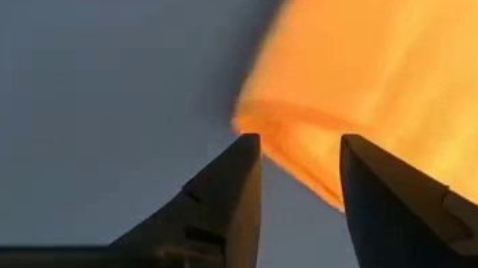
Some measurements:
Operator: At what distance from the camera does the cloth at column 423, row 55 appear?
Robot: Roughly 20.6 centimeters
Operator: With respect to the gripper, is the cloth located on the left or on the right?
Robot: Right
